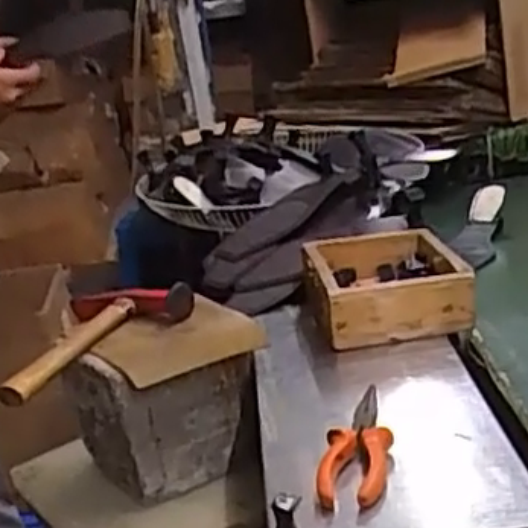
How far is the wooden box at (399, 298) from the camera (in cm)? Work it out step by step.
Opposite edges: (307, 290), (475, 290)
True size across the view ~ 18.5 cm
Size in pixels = 475 - 307 = 168 px
Focal length ~ 900 px
Depth = focal length * true size / size in pixels = 900 * 18.5 / 168 = 99.1 cm
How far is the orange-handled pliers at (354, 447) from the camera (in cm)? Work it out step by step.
Opposite edges: (372, 384), (325, 512)
True size across the view ~ 10.9 cm
Size in pixels = sqrt((372 - 325)**2 + (512 - 384)**2) = 136 px
Depth = focal length * true size / size in pixels = 900 * 10.9 / 136 = 72.1 cm
